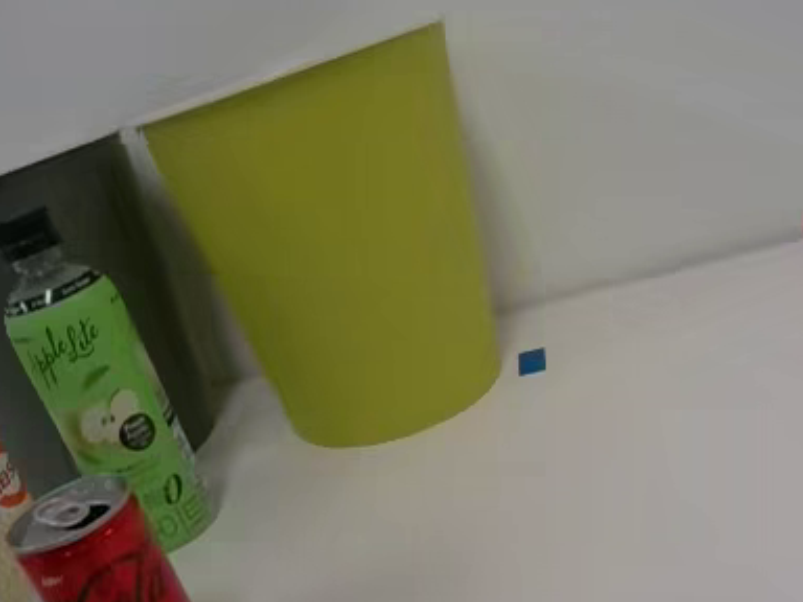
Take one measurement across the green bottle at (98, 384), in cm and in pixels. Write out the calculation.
Real size ≈ 20.2 cm
Opposite edges: (16, 220), (179, 545)
Size in pixels = √((179 - 16)² + (545 - 220)²) = 364 px
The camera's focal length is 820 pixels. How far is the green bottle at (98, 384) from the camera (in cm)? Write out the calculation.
Depth = focal length · real size / size in pixels = 820 · 20.2 / 364 = 45.5 cm
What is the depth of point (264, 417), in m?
0.630
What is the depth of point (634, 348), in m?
0.542
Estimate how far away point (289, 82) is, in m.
0.416
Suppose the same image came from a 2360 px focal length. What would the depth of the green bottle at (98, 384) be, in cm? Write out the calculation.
Depth = focal length · real size / size in pixels = 2360 · 20.2 / 364 = 131.0 cm
